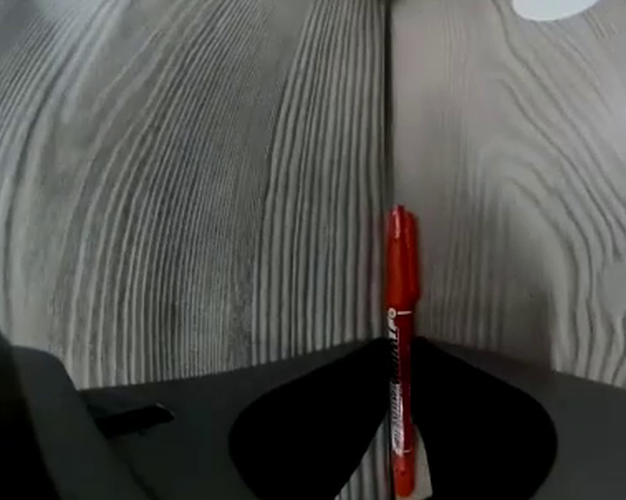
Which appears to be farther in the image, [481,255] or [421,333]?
[421,333]

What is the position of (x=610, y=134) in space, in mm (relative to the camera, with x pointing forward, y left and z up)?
(32, -81, 30)

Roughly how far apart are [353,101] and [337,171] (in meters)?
0.043

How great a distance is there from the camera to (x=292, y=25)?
4.07 inches

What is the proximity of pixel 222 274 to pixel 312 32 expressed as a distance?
0.127 m

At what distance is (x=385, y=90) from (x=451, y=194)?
8.9cm

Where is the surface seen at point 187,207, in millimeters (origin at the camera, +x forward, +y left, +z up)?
(85, 42, 13)

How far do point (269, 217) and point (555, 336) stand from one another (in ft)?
0.337

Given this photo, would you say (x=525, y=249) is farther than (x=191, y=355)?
No

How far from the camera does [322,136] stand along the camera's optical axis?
107 mm

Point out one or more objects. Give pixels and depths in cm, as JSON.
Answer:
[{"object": "red pen", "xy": [398, 285], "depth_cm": 11.6}]

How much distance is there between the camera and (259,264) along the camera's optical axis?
0.093 m

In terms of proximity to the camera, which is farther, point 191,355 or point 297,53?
point 297,53

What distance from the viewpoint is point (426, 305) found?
10.7 cm

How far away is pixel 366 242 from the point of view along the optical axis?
0.376 ft

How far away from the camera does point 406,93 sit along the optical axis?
11.6cm

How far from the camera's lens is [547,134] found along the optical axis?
5.1 cm

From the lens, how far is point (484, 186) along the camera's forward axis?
7.3cm
